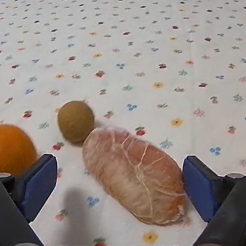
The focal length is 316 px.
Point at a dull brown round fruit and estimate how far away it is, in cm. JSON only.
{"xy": [75, 120], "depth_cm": 20.0}
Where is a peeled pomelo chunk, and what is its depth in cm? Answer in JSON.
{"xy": [134, 174], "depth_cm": 16.2}
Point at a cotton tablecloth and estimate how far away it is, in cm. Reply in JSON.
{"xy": [152, 43], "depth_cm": 31.8}
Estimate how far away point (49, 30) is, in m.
0.364
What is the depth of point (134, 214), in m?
0.155
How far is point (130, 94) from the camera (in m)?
0.248
